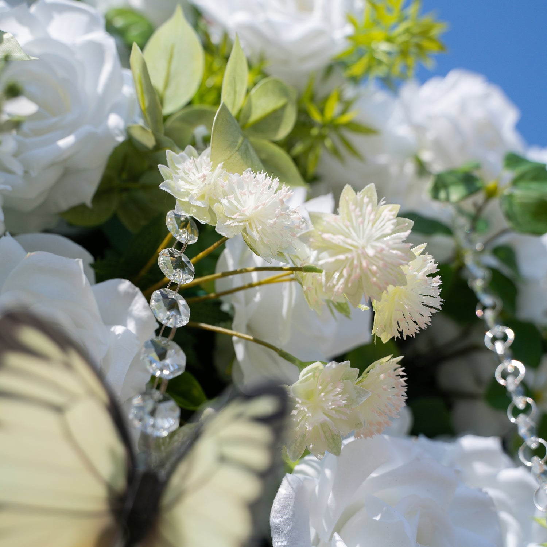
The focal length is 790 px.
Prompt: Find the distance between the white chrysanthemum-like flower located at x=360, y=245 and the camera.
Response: 228 millimetres

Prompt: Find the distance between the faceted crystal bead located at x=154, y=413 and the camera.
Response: 219 millimetres

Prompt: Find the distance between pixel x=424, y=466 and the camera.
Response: 285 millimetres

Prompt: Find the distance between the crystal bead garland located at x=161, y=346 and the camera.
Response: 236 millimetres

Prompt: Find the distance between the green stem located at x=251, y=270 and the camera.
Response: 264 millimetres

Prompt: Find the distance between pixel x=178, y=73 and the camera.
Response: 328 millimetres

